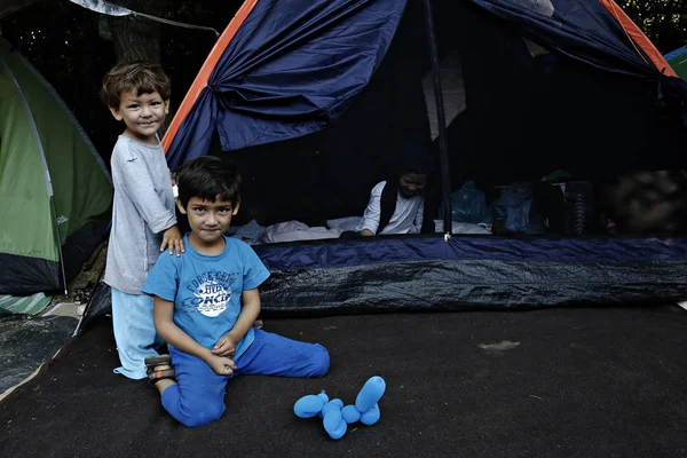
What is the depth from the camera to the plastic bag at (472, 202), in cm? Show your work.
Edge pixels: (470, 180), (469, 223)
True size across the line of sight ≈ 24.2 cm
Apparent size = √((470 − 469)² + (223 − 180)²) = 43 px
Focal length ≈ 560 px
Depth = focal length × true size / apparent size = 560 × 24.2 / 43 = 315.2 cm
